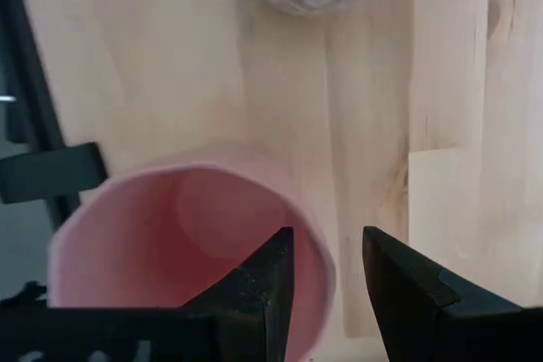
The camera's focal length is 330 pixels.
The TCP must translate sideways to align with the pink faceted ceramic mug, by 8.2 cm left.
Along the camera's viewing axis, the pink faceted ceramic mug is 19.2 cm out.
